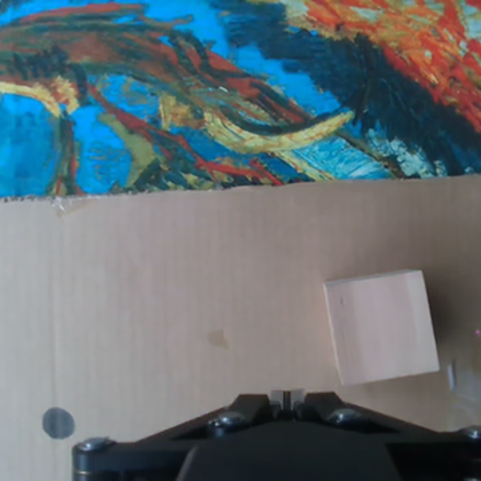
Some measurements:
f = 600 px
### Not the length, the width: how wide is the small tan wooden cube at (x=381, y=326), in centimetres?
6.0 cm.

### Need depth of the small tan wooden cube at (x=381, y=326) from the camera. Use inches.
14.2 in.

